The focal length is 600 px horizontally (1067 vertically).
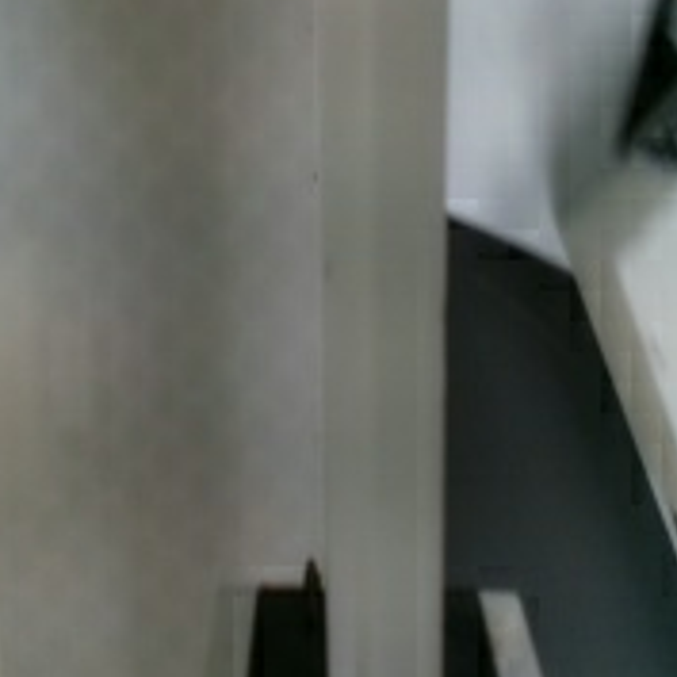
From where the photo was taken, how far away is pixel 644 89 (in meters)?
0.14

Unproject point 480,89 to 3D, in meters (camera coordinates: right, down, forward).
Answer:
(0.032, -0.032, 0.137)

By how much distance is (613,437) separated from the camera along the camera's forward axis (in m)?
0.15

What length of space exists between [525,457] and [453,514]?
0.77 inches

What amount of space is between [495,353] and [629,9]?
52mm

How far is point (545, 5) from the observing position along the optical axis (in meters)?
0.13

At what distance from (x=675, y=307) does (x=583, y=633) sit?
6.2 centimetres

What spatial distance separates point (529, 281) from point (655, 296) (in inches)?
1.26

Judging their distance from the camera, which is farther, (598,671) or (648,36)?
(598,671)

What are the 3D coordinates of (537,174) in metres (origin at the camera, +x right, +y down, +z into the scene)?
(0.046, -0.021, 0.140)

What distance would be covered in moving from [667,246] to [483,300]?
39 mm

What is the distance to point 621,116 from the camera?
139mm

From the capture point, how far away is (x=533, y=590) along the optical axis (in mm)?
155

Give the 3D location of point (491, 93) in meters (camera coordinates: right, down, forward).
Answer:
(0.035, -0.031, 0.137)

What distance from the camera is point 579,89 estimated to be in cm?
13.7

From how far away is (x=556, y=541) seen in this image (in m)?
0.15

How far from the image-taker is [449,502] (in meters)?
0.15

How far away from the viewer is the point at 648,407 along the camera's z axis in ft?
0.43

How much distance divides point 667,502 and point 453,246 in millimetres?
61
